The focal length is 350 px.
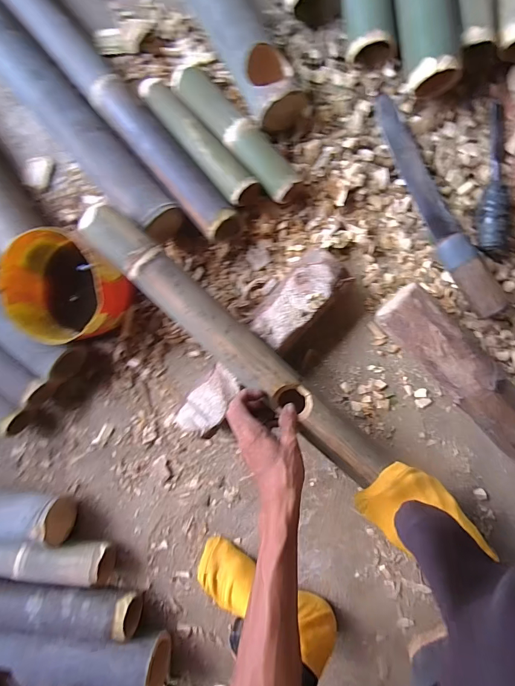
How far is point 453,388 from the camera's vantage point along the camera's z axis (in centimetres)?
42.6

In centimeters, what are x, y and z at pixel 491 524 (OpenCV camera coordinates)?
(31.2, 23.9, 47.4)

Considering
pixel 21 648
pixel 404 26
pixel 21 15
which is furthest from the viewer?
pixel 21 648

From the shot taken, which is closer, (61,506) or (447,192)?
(447,192)

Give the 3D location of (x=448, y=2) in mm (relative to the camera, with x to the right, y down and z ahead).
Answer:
(222, -395, 369)

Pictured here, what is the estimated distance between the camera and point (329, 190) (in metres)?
0.461

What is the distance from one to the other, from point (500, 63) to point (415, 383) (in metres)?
0.423

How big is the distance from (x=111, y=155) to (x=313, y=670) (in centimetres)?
70.0

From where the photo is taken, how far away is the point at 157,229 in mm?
471

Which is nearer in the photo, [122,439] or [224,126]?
[224,126]

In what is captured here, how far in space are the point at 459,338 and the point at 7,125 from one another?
725 mm

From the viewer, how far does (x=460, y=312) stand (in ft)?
1.505

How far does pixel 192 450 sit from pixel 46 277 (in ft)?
1.115

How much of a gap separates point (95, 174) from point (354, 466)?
1.669 ft

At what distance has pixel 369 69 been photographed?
0.433 metres

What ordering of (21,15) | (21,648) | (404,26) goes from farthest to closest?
(21,648), (21,15), (404,26)

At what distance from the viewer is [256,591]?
344mm

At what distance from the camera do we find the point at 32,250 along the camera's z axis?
501 millimetres

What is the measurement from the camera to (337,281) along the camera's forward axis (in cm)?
43.8

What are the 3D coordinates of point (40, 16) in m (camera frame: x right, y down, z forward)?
(-0.302, -0.457, 0.477)

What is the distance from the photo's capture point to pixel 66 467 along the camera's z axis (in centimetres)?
61.9

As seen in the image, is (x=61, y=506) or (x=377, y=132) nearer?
(x=377, y=132)

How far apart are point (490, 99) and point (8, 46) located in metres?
0.653
